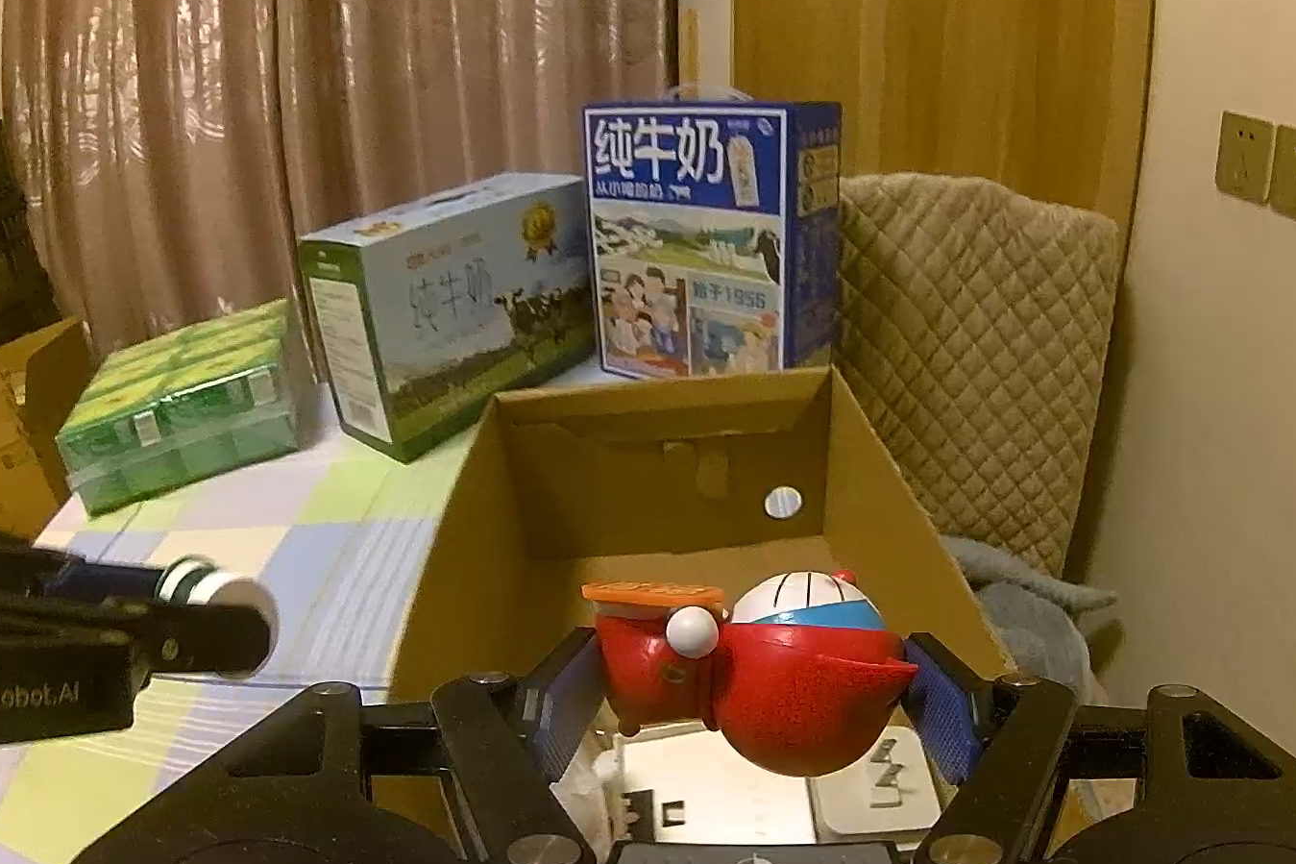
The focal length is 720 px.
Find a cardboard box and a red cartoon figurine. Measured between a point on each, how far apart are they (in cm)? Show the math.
Cardboard box: pixel (715, 206), depth ≈ 57.8 cm
Red cartoon figurine: pixel (800, 678), depth ≈ 12.0 cm
Offset in the image plane ≈ 26.5 cm
Depth offset = 57.8 − 12.0 = 45.8 cm
Distance = √(offset in the image plane² + depth offset²) = √(26.5² + 45.8²) = 52.9 cm
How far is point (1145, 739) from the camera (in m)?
0.07
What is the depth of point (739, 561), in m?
0.48
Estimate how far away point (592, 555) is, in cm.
48.1
